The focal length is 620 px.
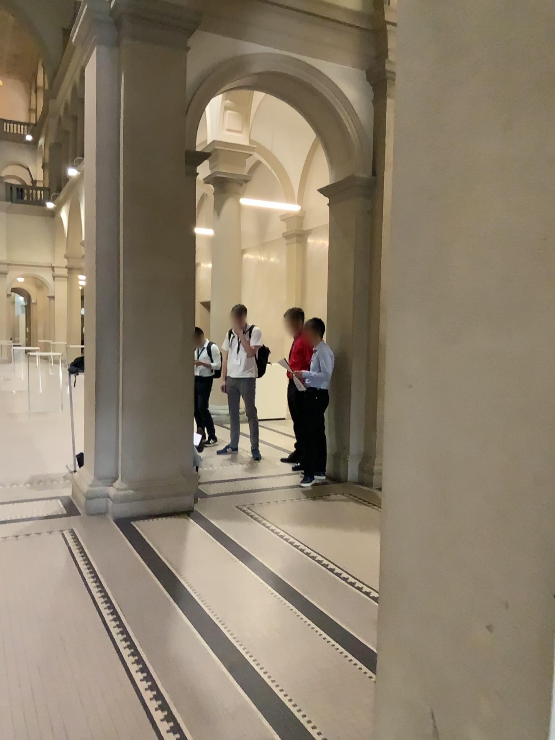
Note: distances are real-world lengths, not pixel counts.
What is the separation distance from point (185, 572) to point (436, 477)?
2.94m

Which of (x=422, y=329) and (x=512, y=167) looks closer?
(x=512, y=167)

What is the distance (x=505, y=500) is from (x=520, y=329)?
335mm

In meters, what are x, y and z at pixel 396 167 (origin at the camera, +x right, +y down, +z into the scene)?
(0.30, -0.48, 1.53)

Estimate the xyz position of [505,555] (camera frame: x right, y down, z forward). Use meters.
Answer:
(0.45, 0.38, 1.21)

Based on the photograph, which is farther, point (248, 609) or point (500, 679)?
point (248, 609)

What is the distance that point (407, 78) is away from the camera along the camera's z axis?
1.50 meters

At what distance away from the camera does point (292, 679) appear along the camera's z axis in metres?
2.73

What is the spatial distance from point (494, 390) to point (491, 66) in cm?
65

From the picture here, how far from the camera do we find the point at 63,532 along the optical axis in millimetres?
4652

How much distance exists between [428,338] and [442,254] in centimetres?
19

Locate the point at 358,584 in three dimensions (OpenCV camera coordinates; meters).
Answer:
(0.50, 1.36, 3.78)

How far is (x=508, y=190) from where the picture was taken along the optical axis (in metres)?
1.20

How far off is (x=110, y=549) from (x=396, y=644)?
3.24m

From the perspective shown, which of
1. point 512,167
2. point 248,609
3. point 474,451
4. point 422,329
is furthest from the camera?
point 248,609

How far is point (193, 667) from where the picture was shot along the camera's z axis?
283 cm

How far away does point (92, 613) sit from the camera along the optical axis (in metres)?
3.36

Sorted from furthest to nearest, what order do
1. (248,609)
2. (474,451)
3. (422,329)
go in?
(248,609) → (422,329) → (474,451)

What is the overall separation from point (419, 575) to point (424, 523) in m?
0.13

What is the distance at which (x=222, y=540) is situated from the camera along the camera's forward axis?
459 centimetres

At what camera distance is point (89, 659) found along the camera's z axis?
2.89m

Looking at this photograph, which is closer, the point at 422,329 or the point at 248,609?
the point at 422,329

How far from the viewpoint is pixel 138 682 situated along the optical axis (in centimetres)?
269
